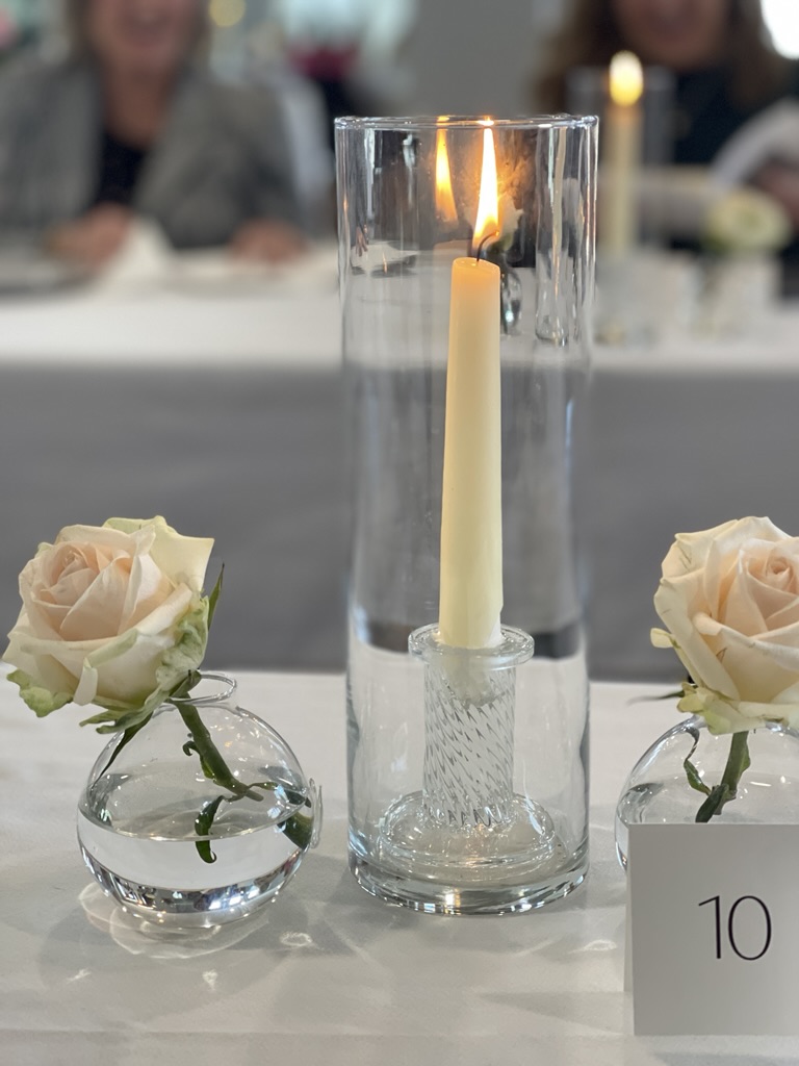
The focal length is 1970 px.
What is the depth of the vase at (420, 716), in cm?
78.2
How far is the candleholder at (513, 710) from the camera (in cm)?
78.2
